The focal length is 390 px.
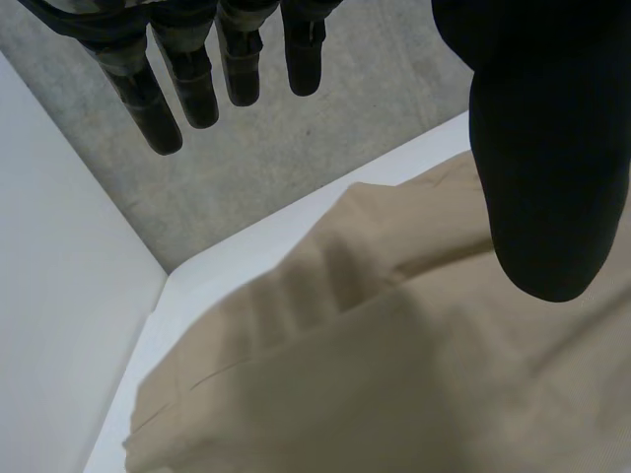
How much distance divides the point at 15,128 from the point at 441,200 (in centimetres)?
56.6

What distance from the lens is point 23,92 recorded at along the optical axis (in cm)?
57.4

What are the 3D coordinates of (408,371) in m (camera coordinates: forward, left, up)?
(0.254, -0.061, -0.087)

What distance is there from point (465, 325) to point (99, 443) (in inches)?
14.22

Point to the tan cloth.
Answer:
[394,374]

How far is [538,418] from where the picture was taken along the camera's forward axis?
7.98 inches

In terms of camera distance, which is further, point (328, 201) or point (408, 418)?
point (328, 201)

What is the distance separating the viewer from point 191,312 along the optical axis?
1.676 feet

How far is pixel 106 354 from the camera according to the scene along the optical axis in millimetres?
463

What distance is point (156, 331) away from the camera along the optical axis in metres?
0.52

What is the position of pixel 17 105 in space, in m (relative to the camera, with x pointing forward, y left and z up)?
(0.545, 0.425, 0.190)

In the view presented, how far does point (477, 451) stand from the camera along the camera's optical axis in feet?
0.65

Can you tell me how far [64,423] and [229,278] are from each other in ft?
0.82

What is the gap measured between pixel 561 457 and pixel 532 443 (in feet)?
0.04

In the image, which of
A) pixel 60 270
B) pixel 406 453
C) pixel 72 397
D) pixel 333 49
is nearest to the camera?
pixel 406 453

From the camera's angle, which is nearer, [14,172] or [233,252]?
[14,172]

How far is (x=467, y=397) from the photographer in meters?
0.23

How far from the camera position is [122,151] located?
2.126 feet
